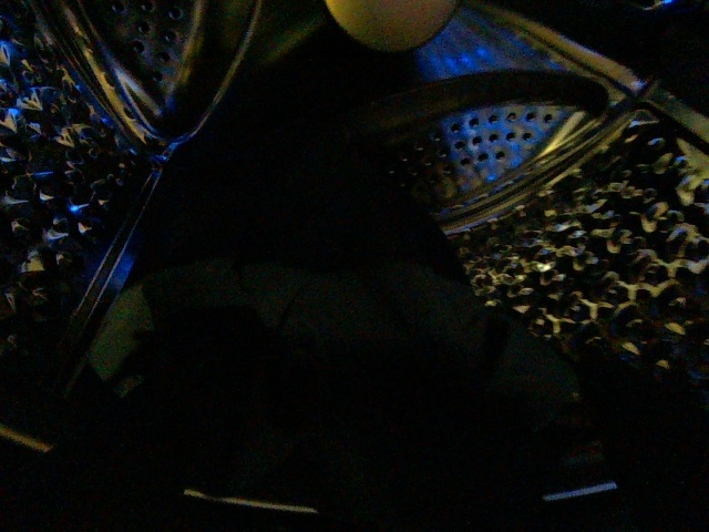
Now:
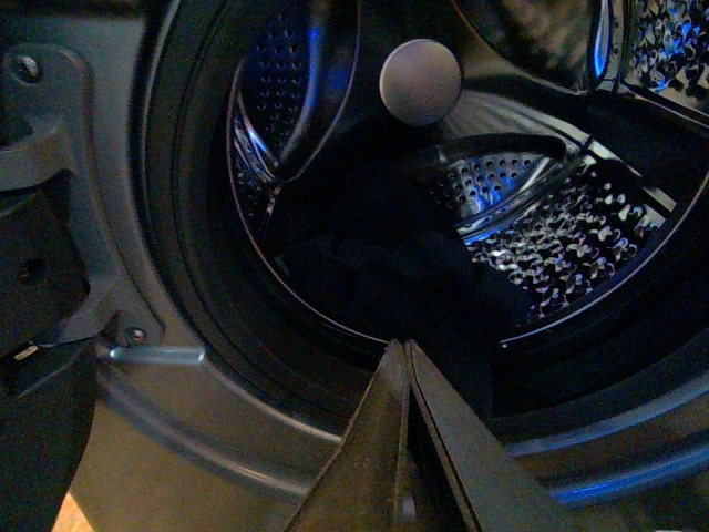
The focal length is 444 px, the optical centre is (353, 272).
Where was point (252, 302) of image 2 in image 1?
out of view
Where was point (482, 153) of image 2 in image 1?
[482, 103]
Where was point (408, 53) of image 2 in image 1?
out of view
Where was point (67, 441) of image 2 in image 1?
out of view
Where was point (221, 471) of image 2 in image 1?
out of view
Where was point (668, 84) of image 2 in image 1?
out of view
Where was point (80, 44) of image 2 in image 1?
out of view
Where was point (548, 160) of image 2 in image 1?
[581, 115]
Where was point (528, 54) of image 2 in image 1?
out of view
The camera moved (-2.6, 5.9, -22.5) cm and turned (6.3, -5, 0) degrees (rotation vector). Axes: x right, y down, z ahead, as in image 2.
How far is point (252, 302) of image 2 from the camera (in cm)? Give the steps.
Match in image 1: out of view, so can't triangulate
Depth ~ 26.9 cm
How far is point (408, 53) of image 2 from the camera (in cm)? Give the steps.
Match in image 1: out of view, so can't triangulate
Depth ~ 56.3 cm
